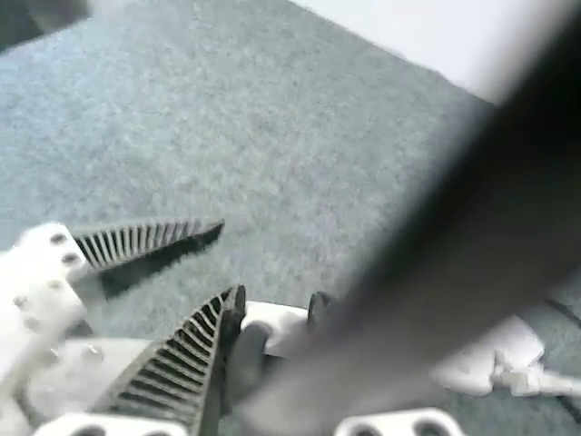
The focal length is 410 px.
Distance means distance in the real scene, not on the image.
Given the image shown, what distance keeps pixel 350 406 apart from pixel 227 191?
297mm

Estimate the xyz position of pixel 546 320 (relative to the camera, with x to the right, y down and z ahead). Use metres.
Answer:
(0.177, 0.073, 0.296)

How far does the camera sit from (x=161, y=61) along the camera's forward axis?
46.6cm

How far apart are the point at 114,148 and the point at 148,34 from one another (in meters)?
0.187

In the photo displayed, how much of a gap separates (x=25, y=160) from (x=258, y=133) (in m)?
0.215

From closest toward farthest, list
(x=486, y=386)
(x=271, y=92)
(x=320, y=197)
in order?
1. (x=486, y=386)
2. (x=320, y=197)
3. (x=271, y=92)

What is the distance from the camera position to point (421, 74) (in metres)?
0.456

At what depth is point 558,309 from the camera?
0.301m

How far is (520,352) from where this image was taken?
0.858 feet

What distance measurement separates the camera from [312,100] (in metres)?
0.431

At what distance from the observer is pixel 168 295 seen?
11.94 inches

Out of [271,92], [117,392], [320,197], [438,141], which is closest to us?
[117,392]

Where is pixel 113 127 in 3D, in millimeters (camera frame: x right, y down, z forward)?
(-184, -90, 405)

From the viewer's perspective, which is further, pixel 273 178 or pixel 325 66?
pixel 325 66

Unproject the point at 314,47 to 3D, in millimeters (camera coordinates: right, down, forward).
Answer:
(17, -201, 483)

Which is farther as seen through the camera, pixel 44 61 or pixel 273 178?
pixel 44 61

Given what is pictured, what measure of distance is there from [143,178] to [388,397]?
0.336 metres

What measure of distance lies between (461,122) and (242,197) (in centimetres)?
23.3

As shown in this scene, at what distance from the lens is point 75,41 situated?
487mm

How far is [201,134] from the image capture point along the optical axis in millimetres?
400

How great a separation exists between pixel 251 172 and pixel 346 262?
0.123 metres

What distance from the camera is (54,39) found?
489 millimetres
